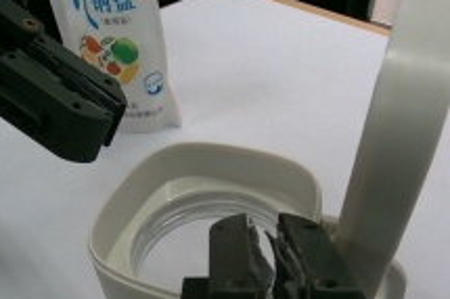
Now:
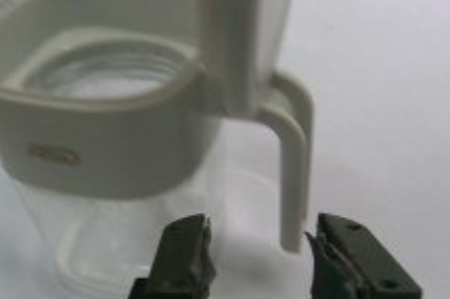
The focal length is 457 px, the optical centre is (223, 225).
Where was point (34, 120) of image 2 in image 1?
[151, 298]
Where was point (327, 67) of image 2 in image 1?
hidden
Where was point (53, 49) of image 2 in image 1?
[158, 199]
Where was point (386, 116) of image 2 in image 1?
out of view
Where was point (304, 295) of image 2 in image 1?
out of view
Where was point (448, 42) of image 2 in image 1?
out of view
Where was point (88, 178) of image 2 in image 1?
out of view
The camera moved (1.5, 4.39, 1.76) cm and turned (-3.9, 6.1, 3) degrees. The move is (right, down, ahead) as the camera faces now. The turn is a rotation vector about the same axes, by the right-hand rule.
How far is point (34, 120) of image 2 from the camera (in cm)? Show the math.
Same point in image 1: (151, 298)
Lens distortion: small
With the camera's turn undone = (151, 298) rotated by (3.9, -6.1, -3) degrees = (104, 273)
Disparity in y = 273 - 120 = 153 px
Pixels from centre = 273 - 225 = 48 px
Depth = (focal length * move down - pixels from centre * move ahead) / disparity = (457 * 4.39 - 48 * 1.76) / 153 = (2006.23 - 84.48) / 153 = 1921.75 / 153 = 12.6 cm
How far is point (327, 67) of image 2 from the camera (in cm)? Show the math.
Same point in image 1: hidden, so can't triangulate
Depth: about 31.5 cm
